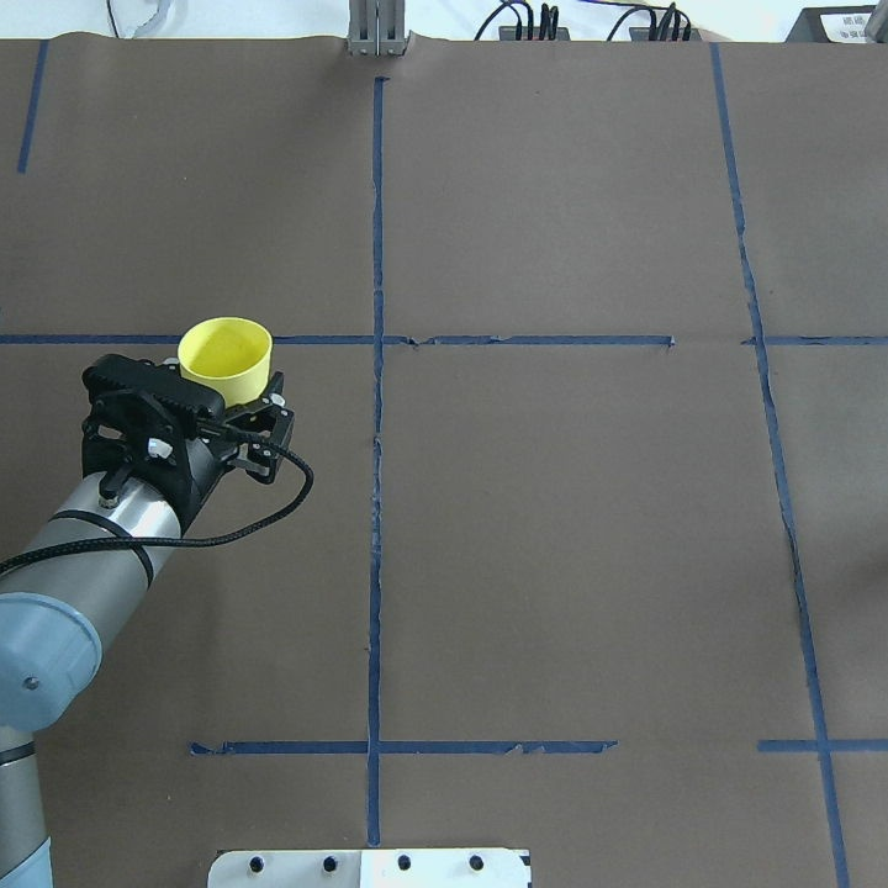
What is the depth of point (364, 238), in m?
0.94
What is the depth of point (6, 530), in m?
0.82
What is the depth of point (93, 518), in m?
0.52
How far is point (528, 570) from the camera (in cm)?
81.5
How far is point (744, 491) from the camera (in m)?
0.84
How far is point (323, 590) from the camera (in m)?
0.81
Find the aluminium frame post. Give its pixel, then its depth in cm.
(376, 27), 99.2 cm
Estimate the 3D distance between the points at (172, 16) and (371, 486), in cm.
77.5
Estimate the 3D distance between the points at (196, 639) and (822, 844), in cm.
56.9
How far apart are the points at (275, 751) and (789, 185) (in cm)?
81.3
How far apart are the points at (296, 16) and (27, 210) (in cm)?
49.5
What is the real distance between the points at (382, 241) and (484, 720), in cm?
50.8
